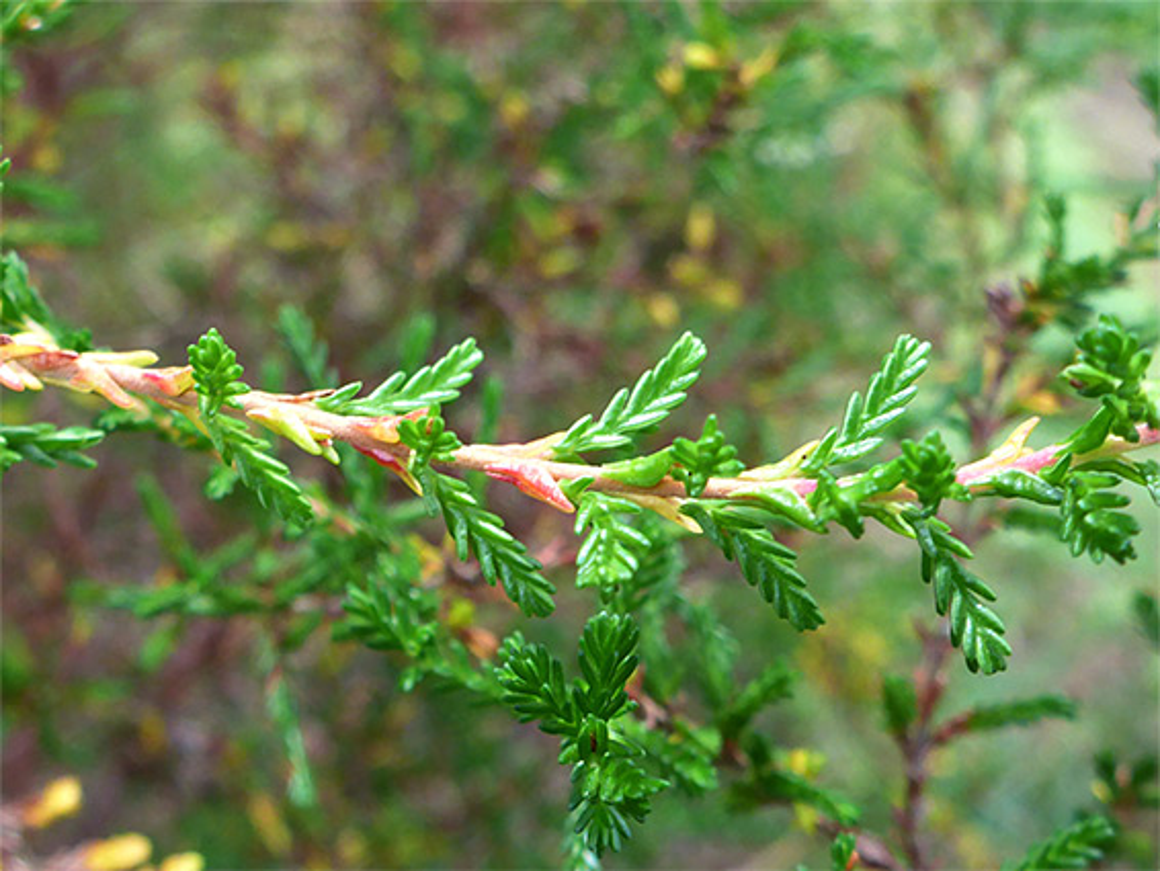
[request] I'm trying to tell which is farther from the camera, the leafy sprig at [587, 724] or the small branch at [921, 744]. Return JSON.
[reply] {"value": "small branch"}
